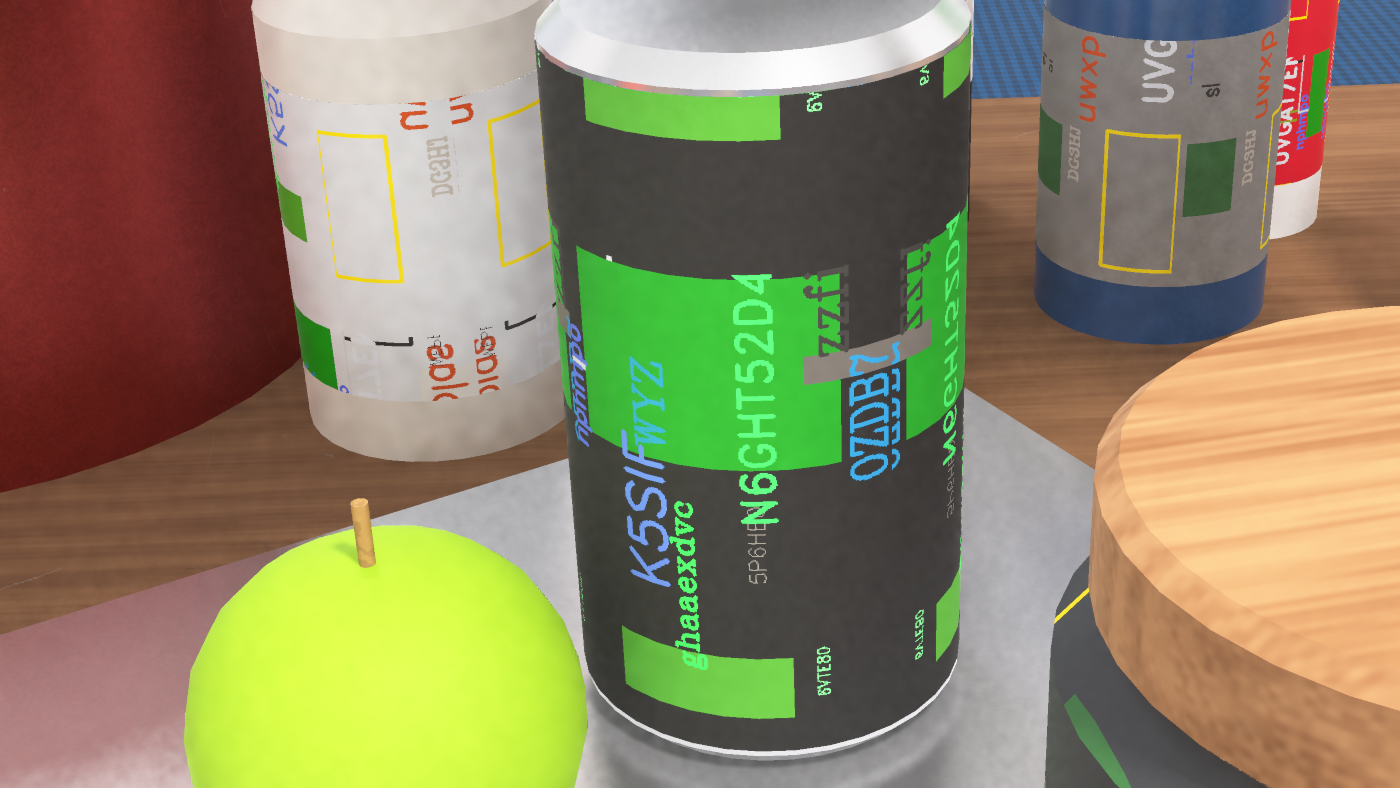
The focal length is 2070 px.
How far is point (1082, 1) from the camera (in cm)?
46.5
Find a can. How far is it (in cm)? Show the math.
Location: (762, 357)
Edges: (562, 380), (963, 380)
Span in the image = 963 − 562 = 401 px
Real span ≈ 6.4 cm
Depth = focal length × real span ÷ span in the image = 2070 × 6.4 ÷ 401 = 33.0 cm
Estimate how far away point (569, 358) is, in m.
0.33
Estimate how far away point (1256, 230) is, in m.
0.49
